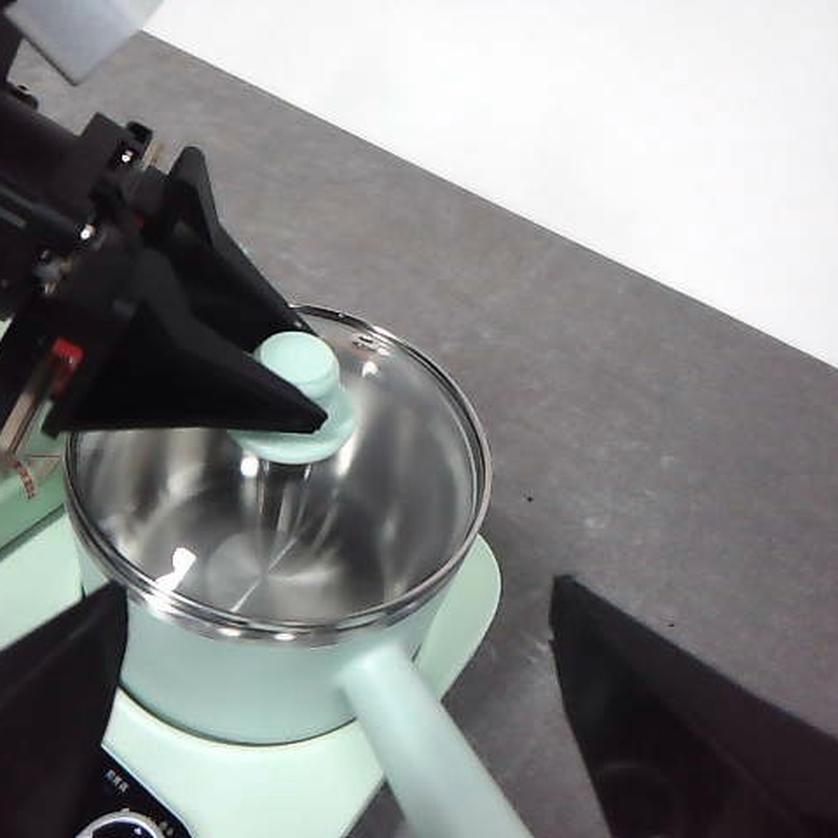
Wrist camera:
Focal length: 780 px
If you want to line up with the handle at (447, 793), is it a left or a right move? right
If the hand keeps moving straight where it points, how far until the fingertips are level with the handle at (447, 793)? 78mm
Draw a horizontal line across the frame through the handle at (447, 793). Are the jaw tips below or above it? above
